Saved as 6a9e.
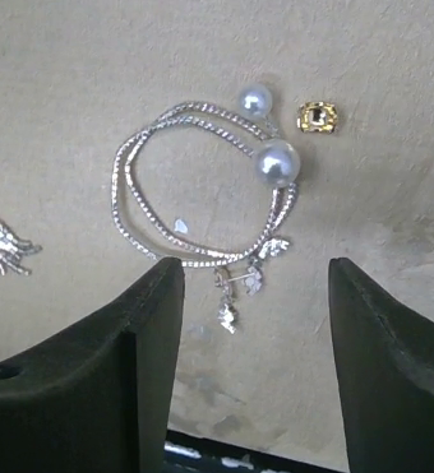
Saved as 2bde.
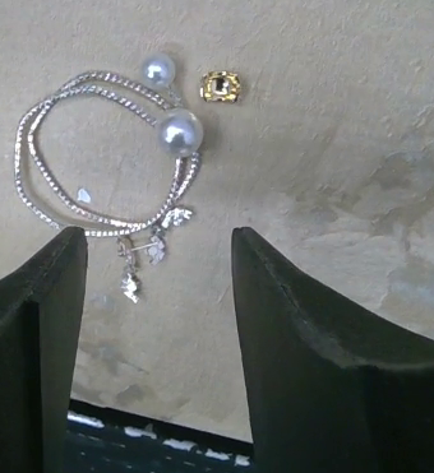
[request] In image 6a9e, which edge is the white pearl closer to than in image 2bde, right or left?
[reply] Right
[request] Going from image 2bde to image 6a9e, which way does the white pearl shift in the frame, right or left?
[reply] Right
